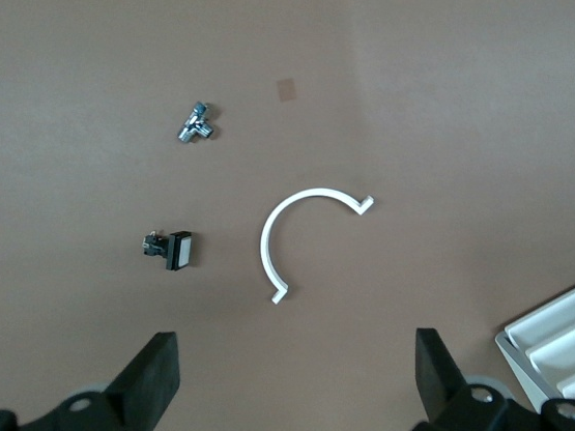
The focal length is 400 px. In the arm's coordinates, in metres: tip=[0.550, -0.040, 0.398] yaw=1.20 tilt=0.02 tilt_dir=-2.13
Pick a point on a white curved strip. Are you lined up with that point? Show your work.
White curved strip: at (358, 207)
Where the gripper would land: (322, 206)
Gap right in the picture ≈ 0.051 m
Gap up in the picture ≈ 0.001 m
Picture right, in the arm's axes = (cos(yaw), sin(yaw)) = (cos(1.20), sin(1.20)) = (0.362, 0.932)
Picture up, in the arm's axes = (-sin(yaw), cos(yaw)) = (-0.932, 0.362)
Move = gap right × picture right + gap up × picture up = 0.051 × (0.362, 0.932) + 0.001 × (-0.932, 0.362) = (0.018, 0.048) m
New position = tip + move = (0.550, -0.040) + (0.018, 0.048) = (0.568, 0.008) m
Length of the move = √(0.018² + 0.048²) = 0.051 m
Lined up (within 0.02 m)? 0.051 ≥ 0.02, so no
